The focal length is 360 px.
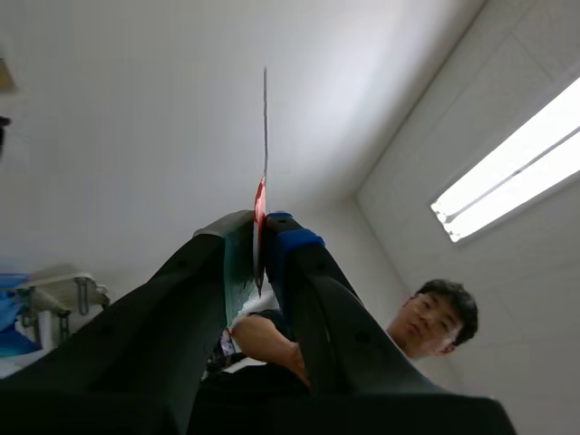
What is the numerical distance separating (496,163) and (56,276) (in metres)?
2.169

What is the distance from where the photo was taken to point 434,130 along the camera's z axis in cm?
177.8

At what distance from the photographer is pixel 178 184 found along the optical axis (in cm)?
159.9

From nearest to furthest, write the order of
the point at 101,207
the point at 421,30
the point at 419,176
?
the point at 421,30, the point at 101,207, the point at 419,176

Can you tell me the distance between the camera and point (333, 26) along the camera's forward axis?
1.154 meters

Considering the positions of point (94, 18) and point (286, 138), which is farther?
point (286, 138)

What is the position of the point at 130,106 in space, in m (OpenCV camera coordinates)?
(-0.519, -0.342, 1.103)

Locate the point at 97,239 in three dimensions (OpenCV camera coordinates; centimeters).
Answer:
(-97.1, 11.9, 172.4)

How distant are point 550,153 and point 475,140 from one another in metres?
0.329

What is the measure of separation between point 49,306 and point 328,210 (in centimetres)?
184.6

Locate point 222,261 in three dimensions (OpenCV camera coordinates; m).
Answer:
(-0.020, 0.013, 0.098)

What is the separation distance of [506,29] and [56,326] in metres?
2.635

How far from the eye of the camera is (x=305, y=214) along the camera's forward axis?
2.612m

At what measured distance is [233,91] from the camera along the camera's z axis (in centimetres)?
123.2

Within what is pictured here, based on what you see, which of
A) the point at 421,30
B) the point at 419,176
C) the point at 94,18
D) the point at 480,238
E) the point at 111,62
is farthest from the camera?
the point at 419,176

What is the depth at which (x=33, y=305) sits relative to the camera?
168.4cm

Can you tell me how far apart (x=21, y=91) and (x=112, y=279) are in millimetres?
1547

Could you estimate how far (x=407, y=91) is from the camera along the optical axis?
5.554 feet

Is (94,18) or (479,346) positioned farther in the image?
(479,346)

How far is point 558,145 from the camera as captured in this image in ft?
4.163

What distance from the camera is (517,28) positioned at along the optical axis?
1263 millimetres

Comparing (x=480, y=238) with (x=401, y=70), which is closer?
(x=401, y=70)

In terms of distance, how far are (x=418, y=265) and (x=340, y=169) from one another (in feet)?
2.652
